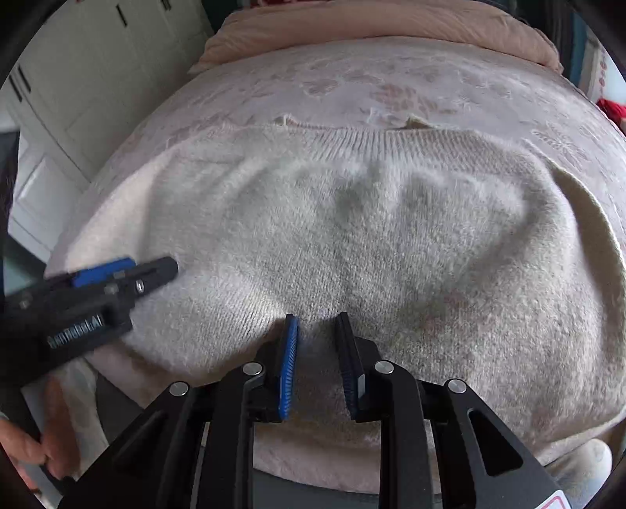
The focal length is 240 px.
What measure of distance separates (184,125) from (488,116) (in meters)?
0.505

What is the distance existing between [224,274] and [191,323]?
3.5 cm

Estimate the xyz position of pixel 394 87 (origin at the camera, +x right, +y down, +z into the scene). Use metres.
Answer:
(0.118, -0.256, 0.275)

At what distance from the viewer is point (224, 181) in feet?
0.625

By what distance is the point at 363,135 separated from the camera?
0.199 metres

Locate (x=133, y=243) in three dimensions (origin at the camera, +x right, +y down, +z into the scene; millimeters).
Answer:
(-174, -18, 186)

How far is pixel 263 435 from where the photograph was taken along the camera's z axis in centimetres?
10.6

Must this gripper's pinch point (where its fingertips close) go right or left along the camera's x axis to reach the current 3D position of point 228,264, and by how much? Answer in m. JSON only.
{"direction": "left", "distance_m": 0.053}

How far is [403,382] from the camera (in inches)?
2.67

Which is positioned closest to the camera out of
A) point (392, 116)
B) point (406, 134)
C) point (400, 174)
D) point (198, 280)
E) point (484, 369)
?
point (484, 369)

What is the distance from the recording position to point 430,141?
0.181 meters

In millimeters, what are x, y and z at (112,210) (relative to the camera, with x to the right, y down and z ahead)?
(-218, -55, 189)

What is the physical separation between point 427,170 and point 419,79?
0.277 m

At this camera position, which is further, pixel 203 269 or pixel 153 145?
pixel 153 145

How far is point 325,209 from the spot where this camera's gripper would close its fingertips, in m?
0.074

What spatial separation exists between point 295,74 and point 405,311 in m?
0.484

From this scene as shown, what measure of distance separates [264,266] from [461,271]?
0.111 m

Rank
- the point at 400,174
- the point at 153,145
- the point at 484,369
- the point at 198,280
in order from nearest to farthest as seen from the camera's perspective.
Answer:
the point at 484,369, the point at 198,280, the point at 400,174, the point at 153,145

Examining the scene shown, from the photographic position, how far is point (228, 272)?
0.138 metres

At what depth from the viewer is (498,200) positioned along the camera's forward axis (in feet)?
0.436

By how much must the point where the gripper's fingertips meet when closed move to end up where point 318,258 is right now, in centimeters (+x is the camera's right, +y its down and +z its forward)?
(0.1, -3.9, 0.5)

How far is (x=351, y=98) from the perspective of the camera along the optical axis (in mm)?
272

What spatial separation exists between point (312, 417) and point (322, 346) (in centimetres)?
3.7

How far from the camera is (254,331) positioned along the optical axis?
0.377ft

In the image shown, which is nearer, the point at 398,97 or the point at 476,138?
the point at 476,138

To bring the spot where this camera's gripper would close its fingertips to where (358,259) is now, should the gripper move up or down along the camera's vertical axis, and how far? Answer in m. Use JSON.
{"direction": "up", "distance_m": 0.038}

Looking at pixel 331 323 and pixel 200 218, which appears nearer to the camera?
pixel 331 323
